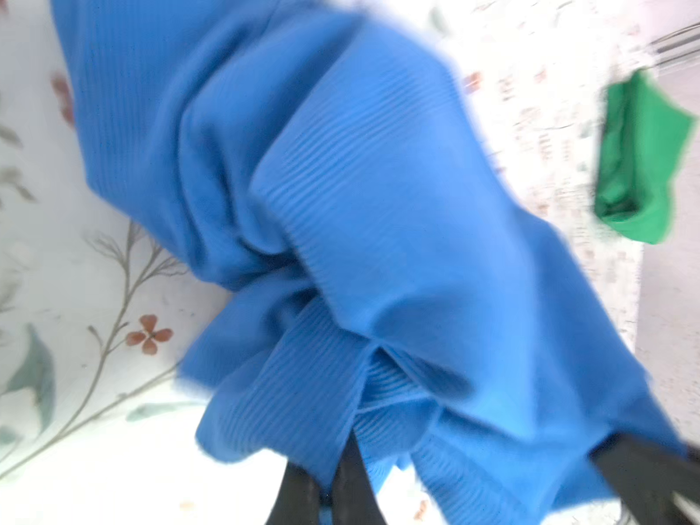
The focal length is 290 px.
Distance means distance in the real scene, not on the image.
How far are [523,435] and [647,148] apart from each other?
1.404 feet

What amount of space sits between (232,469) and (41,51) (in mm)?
162

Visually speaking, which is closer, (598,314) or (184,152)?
(184,152)

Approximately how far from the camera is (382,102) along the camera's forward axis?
0.243 ft

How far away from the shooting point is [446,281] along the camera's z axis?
0.078m

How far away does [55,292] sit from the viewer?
0.090 meters

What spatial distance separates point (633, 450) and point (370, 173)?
0.428 feet

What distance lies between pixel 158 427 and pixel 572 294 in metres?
0.179

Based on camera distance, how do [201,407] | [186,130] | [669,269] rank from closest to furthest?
[186,130], [201,407], [669,269]

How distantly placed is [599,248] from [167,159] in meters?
0.488

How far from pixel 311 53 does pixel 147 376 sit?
0.388 ft

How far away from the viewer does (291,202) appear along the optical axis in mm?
67

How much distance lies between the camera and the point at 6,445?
85mm

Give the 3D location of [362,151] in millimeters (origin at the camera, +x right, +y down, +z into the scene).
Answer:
(3, -25, 71)

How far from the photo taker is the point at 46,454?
9.1cm

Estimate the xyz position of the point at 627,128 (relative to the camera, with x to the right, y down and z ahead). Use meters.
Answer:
(0.324, -0.147, 0.370)

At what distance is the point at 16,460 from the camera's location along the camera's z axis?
3.41 inches

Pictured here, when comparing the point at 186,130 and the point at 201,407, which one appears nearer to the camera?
the point at 186,130

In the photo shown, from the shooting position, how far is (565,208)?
1.088ft

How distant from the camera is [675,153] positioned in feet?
1.301

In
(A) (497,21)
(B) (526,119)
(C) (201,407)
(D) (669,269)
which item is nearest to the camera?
(C) (201,407)

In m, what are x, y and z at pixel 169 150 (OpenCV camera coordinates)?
(-0.052, -0.030, 0.080)
